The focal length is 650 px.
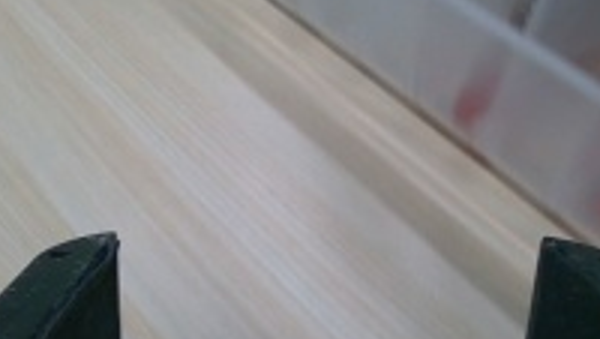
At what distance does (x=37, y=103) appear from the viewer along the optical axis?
8.26 inches

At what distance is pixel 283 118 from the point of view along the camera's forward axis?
0.202m

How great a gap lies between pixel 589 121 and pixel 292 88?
9.5 centimetres

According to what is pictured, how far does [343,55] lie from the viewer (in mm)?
220

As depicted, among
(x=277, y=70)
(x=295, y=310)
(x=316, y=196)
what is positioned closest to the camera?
(x=295, y=310)

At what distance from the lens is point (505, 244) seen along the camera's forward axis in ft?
0.565

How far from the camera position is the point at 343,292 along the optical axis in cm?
16.4

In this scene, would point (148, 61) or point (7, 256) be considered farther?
point (148, 61)

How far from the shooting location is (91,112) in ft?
0.677

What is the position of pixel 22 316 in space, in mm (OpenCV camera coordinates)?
(-31, 16, 70)

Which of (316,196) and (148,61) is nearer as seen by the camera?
(316,196)

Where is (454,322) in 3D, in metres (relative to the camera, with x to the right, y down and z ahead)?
(0.037, 0.037, 0.158)

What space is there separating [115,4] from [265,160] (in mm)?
95

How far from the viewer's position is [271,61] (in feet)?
0.717

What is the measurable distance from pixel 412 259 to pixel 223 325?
0.169 ft

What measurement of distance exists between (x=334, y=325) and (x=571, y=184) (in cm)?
6.6

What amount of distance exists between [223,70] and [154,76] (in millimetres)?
23

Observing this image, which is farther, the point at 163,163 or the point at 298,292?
the point at 163,163

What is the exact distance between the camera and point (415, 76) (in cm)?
19.1

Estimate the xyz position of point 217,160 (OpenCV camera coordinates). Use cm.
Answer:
(-2.5, -0.2, 19.3)

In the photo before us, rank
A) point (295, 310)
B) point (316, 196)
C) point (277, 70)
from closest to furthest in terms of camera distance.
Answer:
point (295, 310) < point (316, 196) < point (277, 70)

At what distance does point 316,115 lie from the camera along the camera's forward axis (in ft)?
0.667
